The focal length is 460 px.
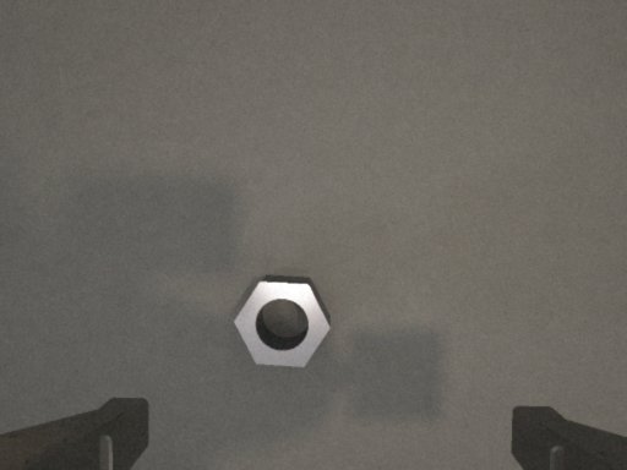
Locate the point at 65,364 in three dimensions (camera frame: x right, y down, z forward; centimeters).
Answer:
(-10.7, 5.6, 19.7)

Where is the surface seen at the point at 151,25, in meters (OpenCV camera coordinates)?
(-0.066, -0.085, 0.184)

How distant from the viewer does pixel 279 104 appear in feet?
0.605

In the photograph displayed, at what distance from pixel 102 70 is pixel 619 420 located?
0.257 meters

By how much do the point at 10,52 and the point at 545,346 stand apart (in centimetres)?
25.2

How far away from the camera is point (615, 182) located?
18.1 cm

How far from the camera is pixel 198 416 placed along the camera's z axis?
19.7cm

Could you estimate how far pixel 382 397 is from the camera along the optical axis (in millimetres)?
192

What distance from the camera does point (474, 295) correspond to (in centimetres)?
18.7

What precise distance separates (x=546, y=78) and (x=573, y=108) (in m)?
0.016

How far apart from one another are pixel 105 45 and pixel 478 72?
150 mm

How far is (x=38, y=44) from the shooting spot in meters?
0.187

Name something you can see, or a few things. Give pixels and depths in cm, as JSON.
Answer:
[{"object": "nut", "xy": [272, 343], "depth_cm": 18.1}]

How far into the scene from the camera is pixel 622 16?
0.577 ft

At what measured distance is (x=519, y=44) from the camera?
0.179 m
